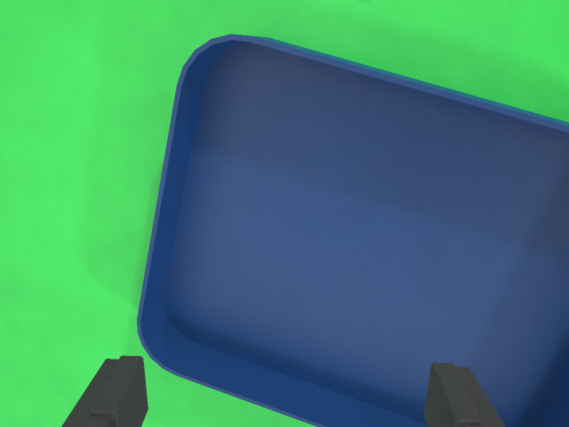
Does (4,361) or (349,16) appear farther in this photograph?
(4,361)

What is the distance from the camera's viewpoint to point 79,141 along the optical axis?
0.855ft

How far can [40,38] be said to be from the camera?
246 millimetres

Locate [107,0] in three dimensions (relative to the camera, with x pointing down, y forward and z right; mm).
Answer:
(-102, 233, -85)

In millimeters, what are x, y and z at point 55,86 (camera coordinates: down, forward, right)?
(-66, 253, -119)

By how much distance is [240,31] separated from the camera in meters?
0.226

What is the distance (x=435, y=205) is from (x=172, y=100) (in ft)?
0.453

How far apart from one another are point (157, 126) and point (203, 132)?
1.01 inches

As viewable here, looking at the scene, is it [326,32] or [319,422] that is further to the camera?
[319,422]

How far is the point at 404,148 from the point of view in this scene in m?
0.225

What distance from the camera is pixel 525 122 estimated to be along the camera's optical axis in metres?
0.211

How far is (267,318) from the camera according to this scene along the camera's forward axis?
269 mm

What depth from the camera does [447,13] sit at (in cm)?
20.6

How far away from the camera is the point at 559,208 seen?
220 mm

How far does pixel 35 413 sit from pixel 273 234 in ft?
0.733

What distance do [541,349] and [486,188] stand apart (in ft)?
0.292

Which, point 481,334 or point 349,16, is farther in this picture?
point 481,334
